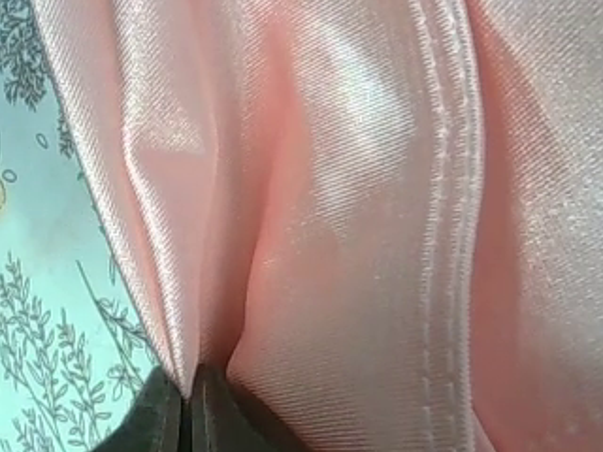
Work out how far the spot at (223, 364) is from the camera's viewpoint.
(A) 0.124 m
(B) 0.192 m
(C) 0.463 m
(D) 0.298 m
(A)
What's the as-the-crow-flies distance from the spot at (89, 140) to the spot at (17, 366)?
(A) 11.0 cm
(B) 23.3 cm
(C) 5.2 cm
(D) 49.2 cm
(A)
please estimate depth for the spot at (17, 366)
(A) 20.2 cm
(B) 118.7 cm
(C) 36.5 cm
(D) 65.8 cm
(A)
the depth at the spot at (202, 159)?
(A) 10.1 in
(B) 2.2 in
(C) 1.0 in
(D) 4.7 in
(D)
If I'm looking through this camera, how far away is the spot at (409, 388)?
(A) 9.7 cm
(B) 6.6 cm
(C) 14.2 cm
(A)
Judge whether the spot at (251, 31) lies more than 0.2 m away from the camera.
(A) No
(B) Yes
(A)
